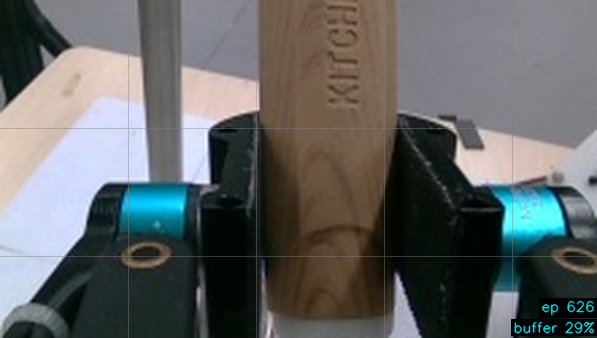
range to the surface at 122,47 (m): 1.75
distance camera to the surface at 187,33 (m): 1.84
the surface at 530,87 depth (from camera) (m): 1.81
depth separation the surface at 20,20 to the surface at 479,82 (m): 0.50
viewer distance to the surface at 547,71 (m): 1.89
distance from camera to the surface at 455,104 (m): 1.70
